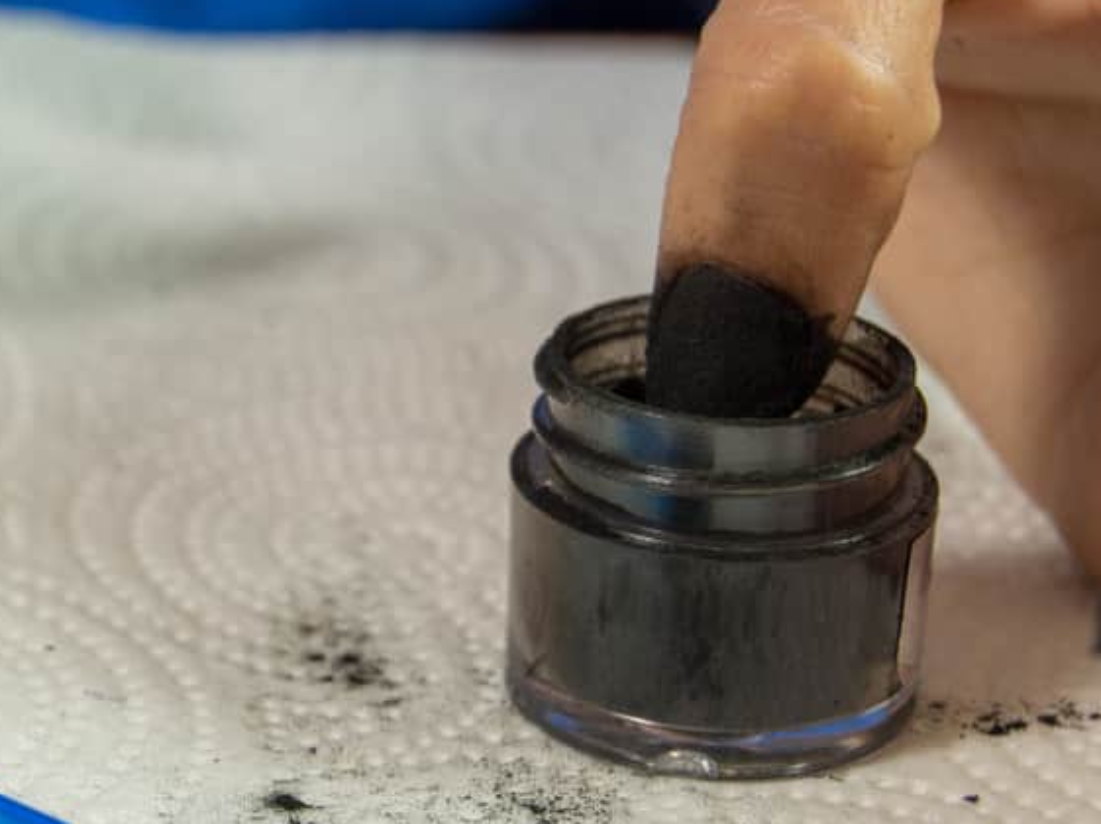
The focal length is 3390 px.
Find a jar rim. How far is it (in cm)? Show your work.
Pixel: (636, 322)
Edge pixels: (534, 358), (915, 389)
Span in the image = √((915 - 534)² + (389 - 358)²) = 382 px
True span ≈ 3.0 cm
Depth = focal length × true span / span in the image = 3390 × 3.0 / 382 = 26.6 cm
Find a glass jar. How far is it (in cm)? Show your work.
Pixel: (719, 560)
Edge pixels: (511, 469), (919, 650)
Span in the image = √((919 - 511)² + (650 - 469)²) = 446 px
True span ≈ 3.3 cm
Depth = focal length × true span / span in the image = 3390 × 3.3 / 446 = 25.1 cm
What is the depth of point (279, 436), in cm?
31.6
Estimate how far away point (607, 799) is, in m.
0.25
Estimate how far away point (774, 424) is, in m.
0.24
